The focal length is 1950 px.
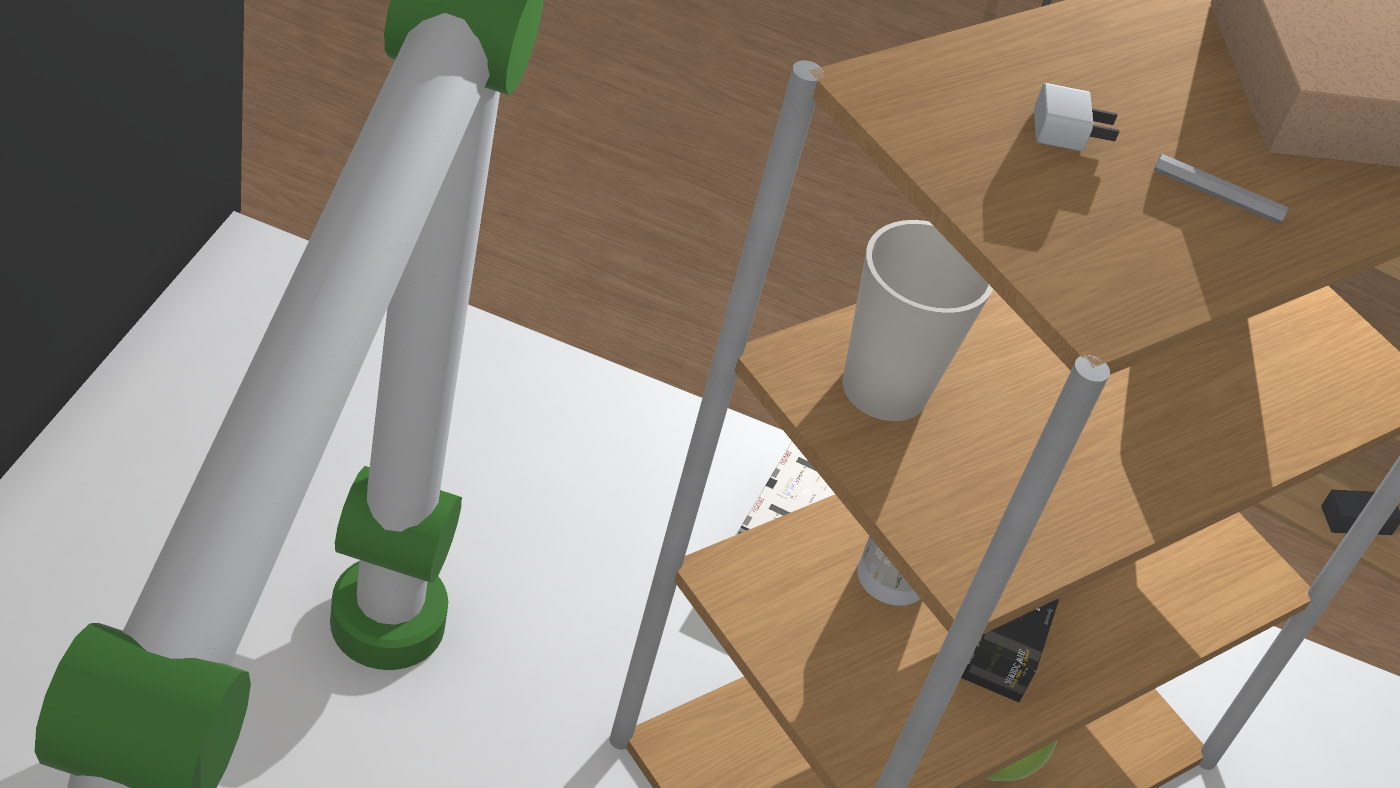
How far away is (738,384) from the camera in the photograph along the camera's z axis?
106.31 inches

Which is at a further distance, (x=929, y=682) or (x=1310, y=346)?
(x=1310, y=346)

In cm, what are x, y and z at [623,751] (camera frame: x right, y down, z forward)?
(-5.4, 25.1, 136.7)

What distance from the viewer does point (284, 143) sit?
2.864 m

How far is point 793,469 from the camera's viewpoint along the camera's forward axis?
4.840ft

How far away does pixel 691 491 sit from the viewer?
1.163m

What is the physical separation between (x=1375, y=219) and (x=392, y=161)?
48.0cm

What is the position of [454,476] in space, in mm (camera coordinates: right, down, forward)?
(-190, 64, 1508)

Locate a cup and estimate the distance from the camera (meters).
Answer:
[904,330], 1.008 meters

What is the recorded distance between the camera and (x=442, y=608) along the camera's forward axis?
1379 millimetres

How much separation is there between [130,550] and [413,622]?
0.719 feet

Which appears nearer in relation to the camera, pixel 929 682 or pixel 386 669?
pixel 929 682

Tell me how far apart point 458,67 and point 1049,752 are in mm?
670

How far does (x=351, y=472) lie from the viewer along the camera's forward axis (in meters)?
1.492

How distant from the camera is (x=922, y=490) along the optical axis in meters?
1.038

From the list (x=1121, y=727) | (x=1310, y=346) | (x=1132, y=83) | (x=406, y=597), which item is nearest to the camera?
(x=1132, y=83)

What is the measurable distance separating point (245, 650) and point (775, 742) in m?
0.379

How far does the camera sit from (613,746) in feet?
4.489
